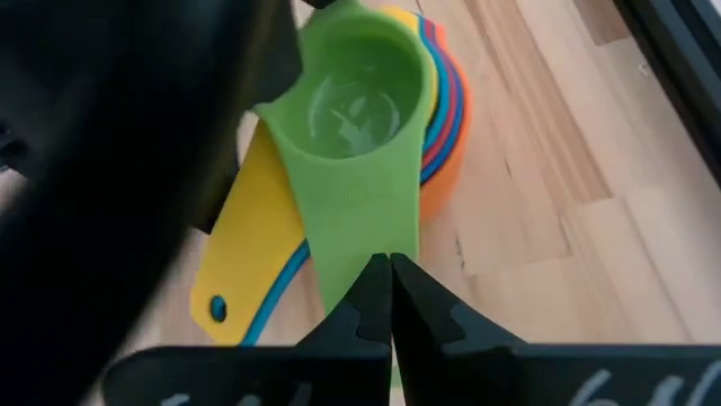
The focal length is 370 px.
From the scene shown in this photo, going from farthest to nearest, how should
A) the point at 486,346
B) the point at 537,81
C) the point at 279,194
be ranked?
1. the point at 537,81
2. the point at 279,194
3. the point at 486,346

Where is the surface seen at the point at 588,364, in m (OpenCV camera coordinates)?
(0.022, 0.016, 0.035)

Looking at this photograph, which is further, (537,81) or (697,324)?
(537,81)

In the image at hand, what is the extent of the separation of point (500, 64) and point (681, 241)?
116mm

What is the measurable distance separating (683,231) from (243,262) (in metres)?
0.179

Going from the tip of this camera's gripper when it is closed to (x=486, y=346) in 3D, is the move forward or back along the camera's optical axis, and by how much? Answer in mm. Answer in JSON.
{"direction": "back", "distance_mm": 52}

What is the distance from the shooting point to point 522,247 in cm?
16.5

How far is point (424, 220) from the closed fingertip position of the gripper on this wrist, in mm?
75

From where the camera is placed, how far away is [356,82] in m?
0.141

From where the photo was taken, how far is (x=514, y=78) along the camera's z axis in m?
0.191

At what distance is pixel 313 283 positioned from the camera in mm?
186

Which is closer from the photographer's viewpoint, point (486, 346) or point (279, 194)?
point (486, 346)

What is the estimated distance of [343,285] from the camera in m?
0.122

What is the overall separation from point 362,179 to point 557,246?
0.328 feet

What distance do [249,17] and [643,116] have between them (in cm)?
18.7

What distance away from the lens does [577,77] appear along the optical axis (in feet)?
0.598

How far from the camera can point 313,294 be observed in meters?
0.184

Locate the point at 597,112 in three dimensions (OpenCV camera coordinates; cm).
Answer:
(11.6, -4.4, 17.4)

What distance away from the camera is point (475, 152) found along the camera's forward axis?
18.4cm

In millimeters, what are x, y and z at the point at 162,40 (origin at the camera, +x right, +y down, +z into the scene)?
(-28, -24, 53)

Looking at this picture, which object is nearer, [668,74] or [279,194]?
[279,194]

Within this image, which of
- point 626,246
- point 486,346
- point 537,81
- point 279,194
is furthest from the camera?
point 537,81

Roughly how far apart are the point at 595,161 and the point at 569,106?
31 mm

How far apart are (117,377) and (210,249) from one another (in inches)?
4.13

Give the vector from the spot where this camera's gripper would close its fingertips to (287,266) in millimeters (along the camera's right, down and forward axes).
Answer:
(-35, 4, 21)

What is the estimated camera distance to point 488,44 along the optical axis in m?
0.201

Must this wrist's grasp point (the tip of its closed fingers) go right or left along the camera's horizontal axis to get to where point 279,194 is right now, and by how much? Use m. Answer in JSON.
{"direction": "left", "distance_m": 0.038}
